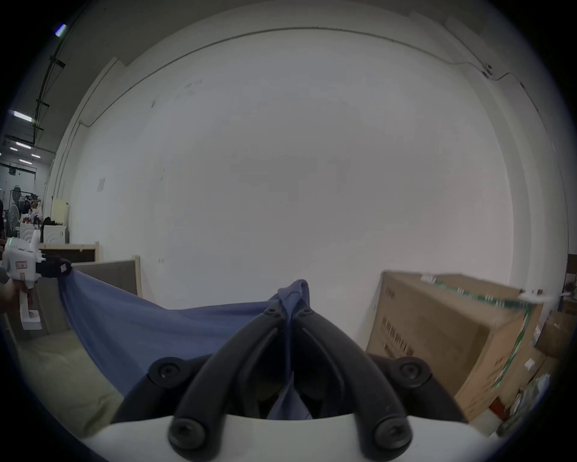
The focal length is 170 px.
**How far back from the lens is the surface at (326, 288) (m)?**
About 0.748 metres

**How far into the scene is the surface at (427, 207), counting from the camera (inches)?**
About 26.9 inches

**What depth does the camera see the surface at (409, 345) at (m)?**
About 0.362 metres

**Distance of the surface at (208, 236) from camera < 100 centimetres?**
Yes

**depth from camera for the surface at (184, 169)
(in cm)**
About 88.7 centimetres

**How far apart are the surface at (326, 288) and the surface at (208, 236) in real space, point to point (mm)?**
About 647 millimetres

